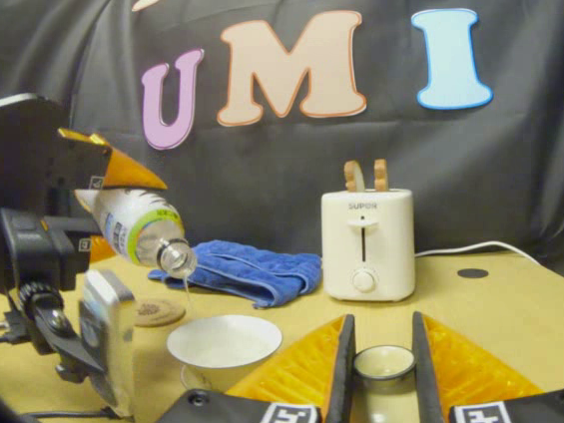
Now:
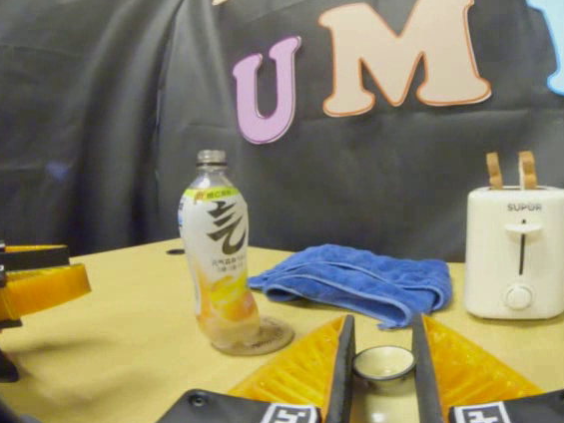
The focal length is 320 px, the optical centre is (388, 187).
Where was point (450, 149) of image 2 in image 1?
[327, 156]
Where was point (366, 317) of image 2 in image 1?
[244, 299]
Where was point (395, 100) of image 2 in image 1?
[281, 112]
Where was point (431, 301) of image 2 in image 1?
[298, 286]
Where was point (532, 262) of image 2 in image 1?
[373, 251]
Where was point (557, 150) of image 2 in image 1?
[422, 157]
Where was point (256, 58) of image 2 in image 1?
[163, 67]
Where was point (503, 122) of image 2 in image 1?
[375, 132]
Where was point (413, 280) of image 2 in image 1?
[284, 269]
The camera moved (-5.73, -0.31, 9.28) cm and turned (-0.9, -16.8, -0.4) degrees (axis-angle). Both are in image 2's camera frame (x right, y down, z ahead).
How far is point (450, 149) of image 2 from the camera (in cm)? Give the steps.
Same point in image 1: (327, 156)
Lens distortion: too large to triangulate
Estimated depth ~ 67.8 cm
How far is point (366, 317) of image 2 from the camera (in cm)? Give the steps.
Same point in image 1: (244, 299)
Lens distortion: too large to triangulate
Estimated depth ~ 37.8 cm
